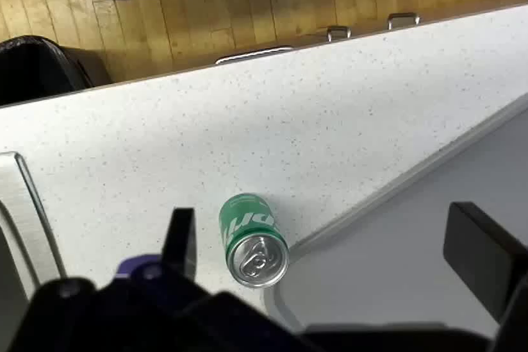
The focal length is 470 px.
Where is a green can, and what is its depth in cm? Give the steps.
Location: (251, 234)
Edges: (223, 246), (281, 234)
Size in the image = √((281 - 223)² + (246 - 234)²) = 59 px
Physical size ≈ 5.3 cm
Depth = focal length × physical size / size in the image = 470 × 5.3 / 59 = 42.2 cm
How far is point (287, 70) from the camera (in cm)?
47.0
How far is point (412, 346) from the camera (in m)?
0.09
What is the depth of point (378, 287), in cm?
55.7
